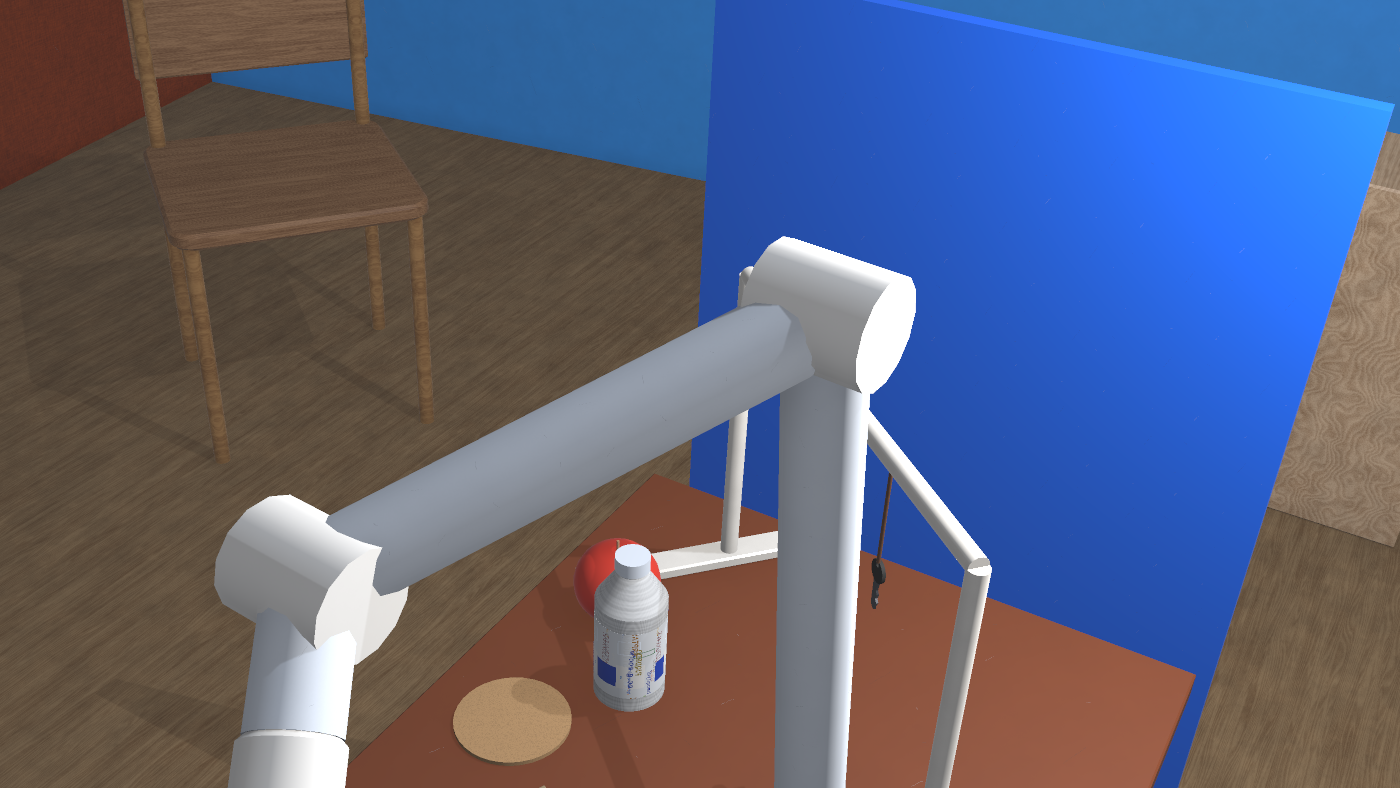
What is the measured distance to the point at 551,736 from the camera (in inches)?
48.70

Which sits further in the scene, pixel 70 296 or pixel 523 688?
pixel 70 296

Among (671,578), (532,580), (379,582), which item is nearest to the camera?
(379,582)

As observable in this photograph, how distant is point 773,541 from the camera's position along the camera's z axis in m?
1.462

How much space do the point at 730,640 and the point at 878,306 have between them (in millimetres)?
752

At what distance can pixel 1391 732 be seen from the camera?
2232 mm

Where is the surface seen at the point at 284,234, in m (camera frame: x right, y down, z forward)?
(-0.702, -0.270, 2.487)

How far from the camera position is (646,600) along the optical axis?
122.0 cm

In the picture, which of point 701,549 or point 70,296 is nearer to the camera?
point 701,549

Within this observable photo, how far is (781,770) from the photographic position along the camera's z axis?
878mm

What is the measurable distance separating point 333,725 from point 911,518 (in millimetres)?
1011

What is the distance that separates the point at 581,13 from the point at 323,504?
65.04 inches

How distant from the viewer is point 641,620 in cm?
121.8

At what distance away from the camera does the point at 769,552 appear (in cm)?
145.0

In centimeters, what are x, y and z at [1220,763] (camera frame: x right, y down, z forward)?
(76.4, 54.3, 216.1)

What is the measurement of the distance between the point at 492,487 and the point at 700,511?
881 mm

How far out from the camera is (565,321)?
10.389 feet

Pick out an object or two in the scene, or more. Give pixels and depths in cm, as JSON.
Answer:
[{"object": "coaster", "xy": [512, 721], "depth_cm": 124.9}, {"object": "bottle", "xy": [630, 633], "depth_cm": 122.4}]
